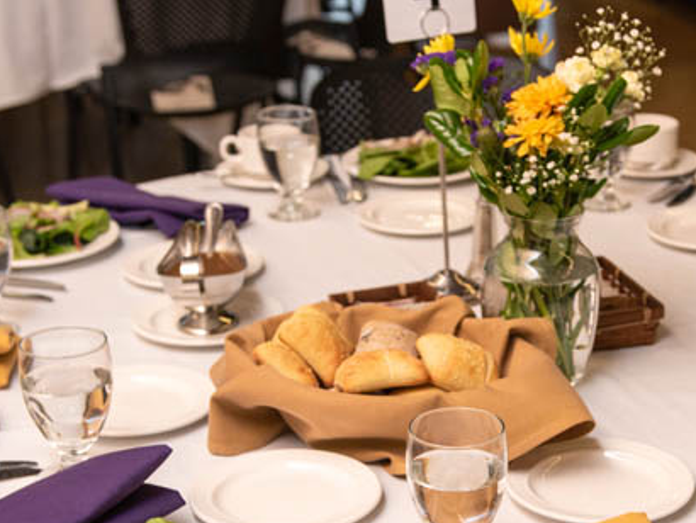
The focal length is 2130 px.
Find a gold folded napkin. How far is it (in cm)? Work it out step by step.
Position in the image: (392, 410)
Edge pixels: (213, 399), (562, 379)
Size in the image = sqrt((562 - 213)^2 + (399 - 379)^2) = 350 px
Physical size: about 28.6 cm
Depth = focal length * physical size / size in the image = 2130 * 28.6 / 350 = 174.1 cm
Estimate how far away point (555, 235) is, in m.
1.814
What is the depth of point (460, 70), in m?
1.779
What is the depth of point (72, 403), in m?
1.659
